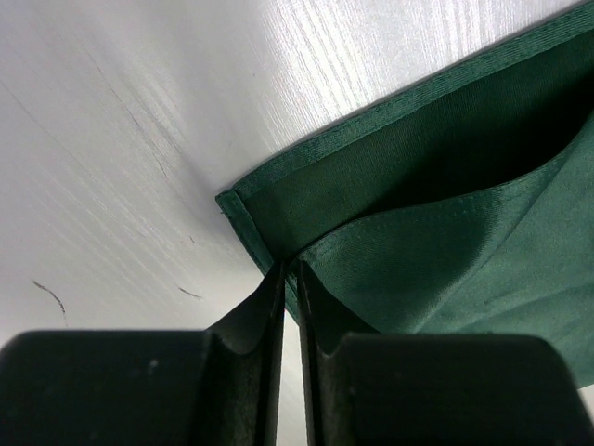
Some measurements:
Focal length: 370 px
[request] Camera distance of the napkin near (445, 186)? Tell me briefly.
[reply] The napkin near (445, 186) appears at a camera distance of 14.2 cm.
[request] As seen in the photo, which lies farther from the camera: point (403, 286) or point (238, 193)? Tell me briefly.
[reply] Of point (403, 286) and point (238, 193), the more distant from the viewpoint is point (403, 286).
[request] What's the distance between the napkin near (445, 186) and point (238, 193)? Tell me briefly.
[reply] The distance of the napkin near (445, 186) from point (238, 193) is about 8.0 cm.
